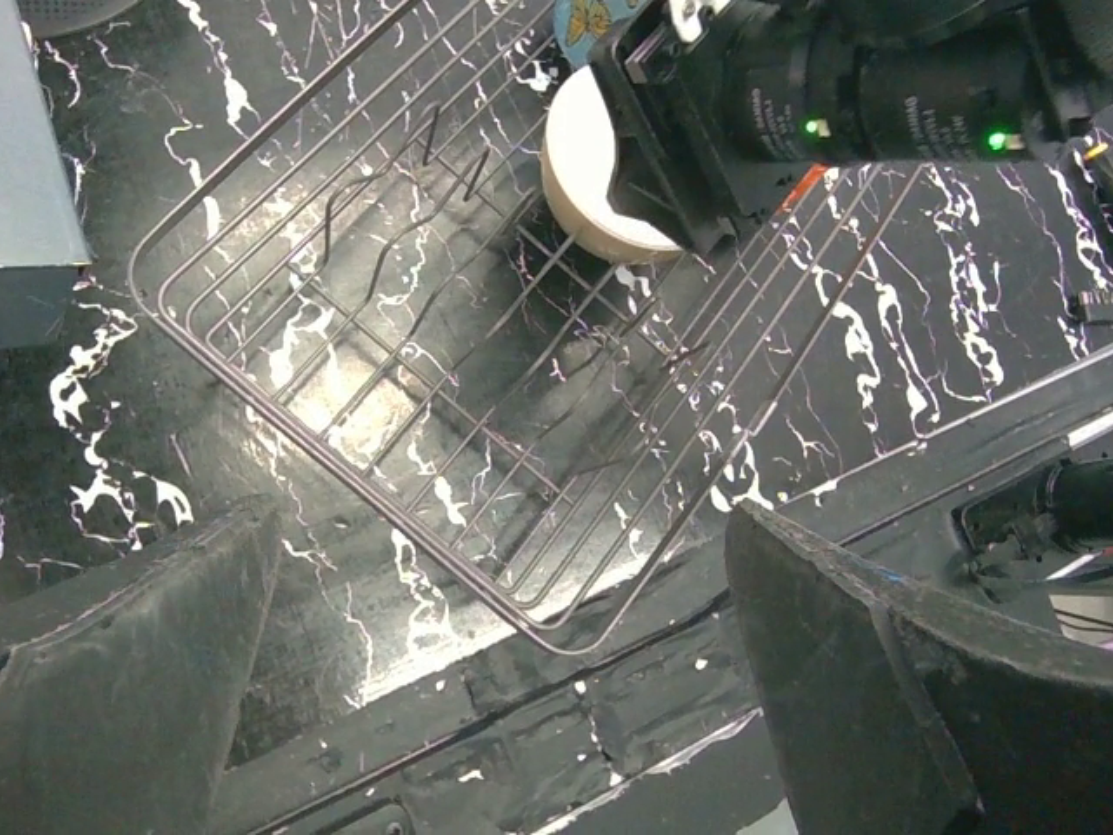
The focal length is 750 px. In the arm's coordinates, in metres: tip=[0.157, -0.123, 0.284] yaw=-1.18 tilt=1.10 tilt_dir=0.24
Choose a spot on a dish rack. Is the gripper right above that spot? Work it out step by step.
Dish rack: pixel (522, 387)
Going straight down, the gripper lands at: (362, 555)
Offset right in the picture ~ 0.090 m
Offset up in the picture ~ 0.099 m
Picture right, in the arm's axes = (cos(yaw), sin(yaw)) = (cos(-1.18), sin(-1.18)) = (0.381, -0.925)
Picture up, in the arm's axes = (-sin(yaw), cos(yaw)) = (0.925, 0.381)
Move = offset right * picture right + offset up * picture up = 0.090 * (0.381, -0.925) + 0.099 * (0.925, 0.381) = (0.126, -0.046) m
Target = tip + move = (0.157, -0.123) + (0.126, -0.046) = (0.283, -0.169) m
Distance to move = sqrt(0.126**2 + (-0.046)**2) = 0.134 m
Lined up (within 0.02 m)? 0.134 >= 0.02, so no
